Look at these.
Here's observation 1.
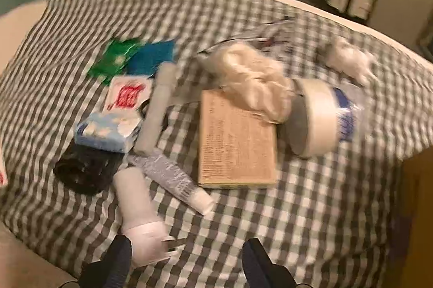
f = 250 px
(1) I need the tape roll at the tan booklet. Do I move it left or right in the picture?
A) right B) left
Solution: B
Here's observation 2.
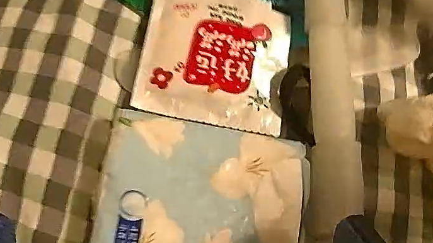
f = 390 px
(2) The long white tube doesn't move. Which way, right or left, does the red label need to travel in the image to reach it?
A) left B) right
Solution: B
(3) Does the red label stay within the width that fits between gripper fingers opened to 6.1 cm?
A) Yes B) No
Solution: A
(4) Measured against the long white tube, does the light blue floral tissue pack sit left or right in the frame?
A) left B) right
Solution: A
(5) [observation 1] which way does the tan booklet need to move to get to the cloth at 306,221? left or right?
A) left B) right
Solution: B
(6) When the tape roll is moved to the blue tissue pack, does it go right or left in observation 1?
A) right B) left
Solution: B
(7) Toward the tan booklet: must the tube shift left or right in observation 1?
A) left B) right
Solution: B
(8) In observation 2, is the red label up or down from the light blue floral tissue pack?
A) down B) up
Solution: B
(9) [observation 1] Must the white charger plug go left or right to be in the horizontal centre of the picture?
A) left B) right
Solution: B
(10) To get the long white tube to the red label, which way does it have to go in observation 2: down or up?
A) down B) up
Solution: B
